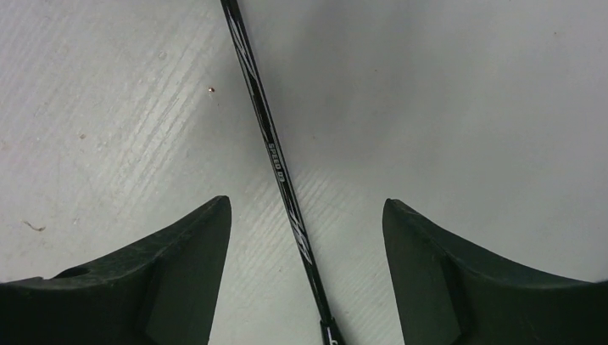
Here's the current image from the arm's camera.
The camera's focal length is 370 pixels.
Query: the depth at the bench at (507, 85)?
Result: Approximately 18.2 cm
Query: Estimate the distance from the camera to the loose racket at (265, 136).
Result: Approximately 17.9 cm
Query: How far is the loose racket at (265, 136) away from the bench at (507, 85)?
Result: Approximately 12.5 cm
Query: Depth reading at the spot at (237, 234)?
Result: Approximately 19.5 cm
Query: What is the depth value of the spot at (323, 122)?
Result: Approximately 17.9 cm
